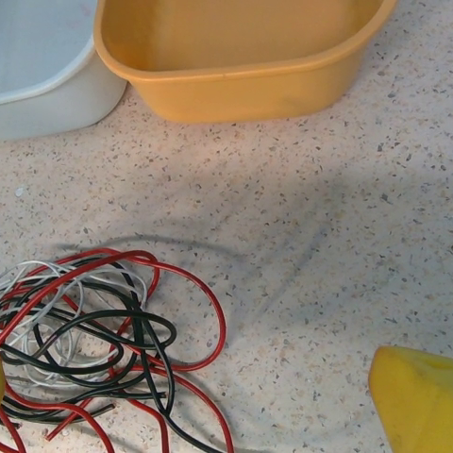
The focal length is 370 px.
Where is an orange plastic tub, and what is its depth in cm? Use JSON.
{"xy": [204, 60], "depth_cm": 26.8}
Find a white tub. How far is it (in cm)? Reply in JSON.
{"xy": [9, 68], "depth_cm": 32.8}
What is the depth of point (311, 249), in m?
0.21
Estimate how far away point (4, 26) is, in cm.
34.4
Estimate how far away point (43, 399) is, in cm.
23.0
